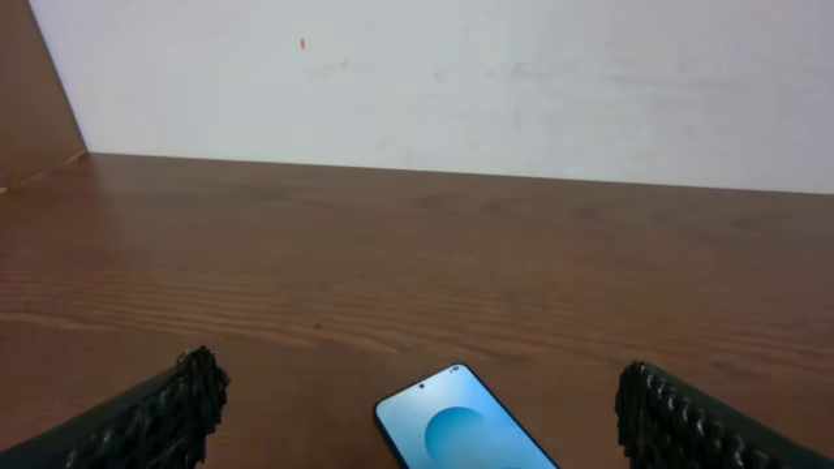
[request] Tell me whether the phone seen at (450,429) sits left of the fingers.
[reply] No
